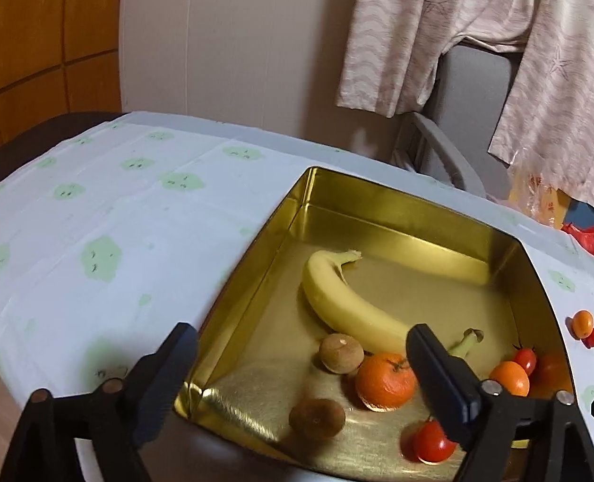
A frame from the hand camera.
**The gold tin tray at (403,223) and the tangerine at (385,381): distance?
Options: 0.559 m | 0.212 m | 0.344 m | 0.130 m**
0.212 m

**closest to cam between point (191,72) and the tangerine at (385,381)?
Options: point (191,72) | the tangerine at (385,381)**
the tangerine at (385,381)

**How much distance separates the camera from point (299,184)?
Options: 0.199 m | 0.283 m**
0.283 m

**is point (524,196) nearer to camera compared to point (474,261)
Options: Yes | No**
No

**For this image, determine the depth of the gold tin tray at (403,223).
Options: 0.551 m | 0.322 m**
0.322 m

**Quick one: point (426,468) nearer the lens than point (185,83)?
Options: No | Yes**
Yes

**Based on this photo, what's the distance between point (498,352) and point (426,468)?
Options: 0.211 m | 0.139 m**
0.139 m

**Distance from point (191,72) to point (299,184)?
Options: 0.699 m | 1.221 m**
1.221 m

